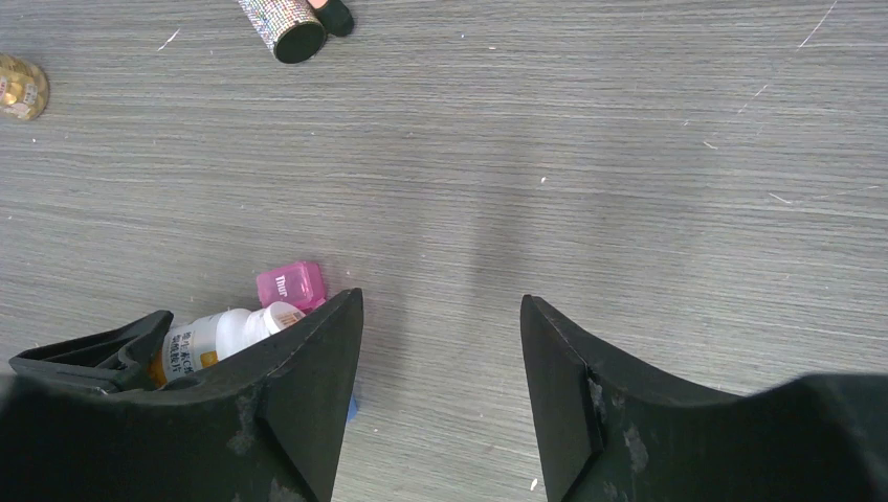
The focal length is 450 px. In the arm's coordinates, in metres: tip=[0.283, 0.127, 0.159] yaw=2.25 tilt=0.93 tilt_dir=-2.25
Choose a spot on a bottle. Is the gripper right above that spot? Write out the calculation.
Bottle: at (23, 77)
Spot straight below the gripper: (502, 283)
Offset right in the image ≈ -0.385 m
Offset up in the image ≈ 0.160 m
Image right, in the arm's axes = (cos(yaw), sin(yaw)) = (cos(2.25), sin(2.25)) = (-0.628, 0.778)
Image up, in the arm's axes = (-sin(yaw), cos(yaw)) = (-0.778, -0.628)
Move = offset right × image right + offset up × image up = -0.385 × (-0.628, 0.778) + 0.160 × (-0.778, -0.628) = (0.117, -0.400) m
Target = tip + move = (0.283, 0.127) + (0.117, -0.400) = (0.400, -0.273) m
Distance to move = √(0.117² + (-0.400)²) = 0.417 m
Lined up (within 0.02 m)? 0.417 ≥ 0.02, so no
